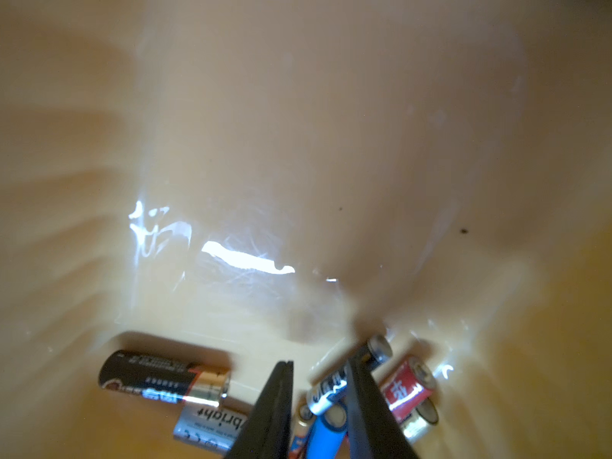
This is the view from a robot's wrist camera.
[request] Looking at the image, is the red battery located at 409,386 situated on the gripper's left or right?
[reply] Easy: right.
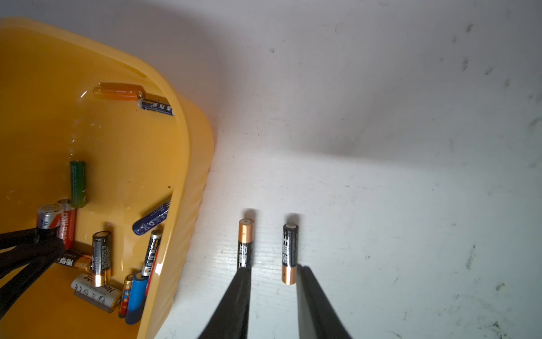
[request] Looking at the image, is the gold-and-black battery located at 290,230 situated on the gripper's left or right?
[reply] Easy: right.
